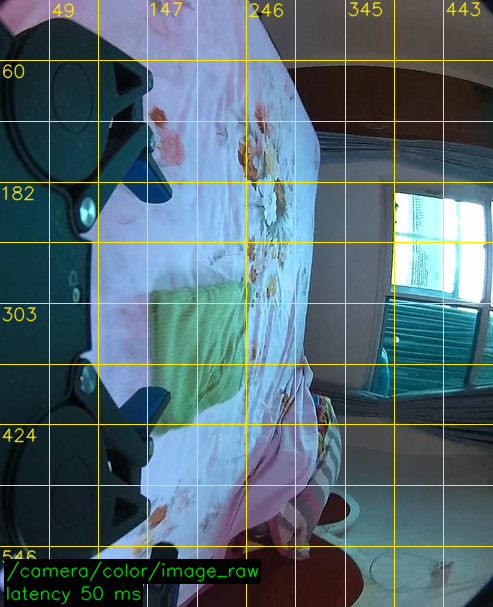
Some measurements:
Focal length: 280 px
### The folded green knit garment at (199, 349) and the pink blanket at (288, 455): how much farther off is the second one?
Just about 15.8 inches.

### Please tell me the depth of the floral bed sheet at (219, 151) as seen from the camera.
Roughly 18.1 inches from the viewpoint.

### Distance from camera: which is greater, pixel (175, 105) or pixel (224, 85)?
Pixel (224, 85), I'd say.

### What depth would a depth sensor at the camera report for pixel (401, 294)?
That's 71.7 inches.

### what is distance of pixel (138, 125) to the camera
The camera is 3.1 inches from pixel (138, 125).

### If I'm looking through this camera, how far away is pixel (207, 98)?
The camera is 15.7 inches from pixel (207, 98).

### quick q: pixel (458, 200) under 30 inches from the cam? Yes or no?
no

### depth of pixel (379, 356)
It's about 73.1 inches away.

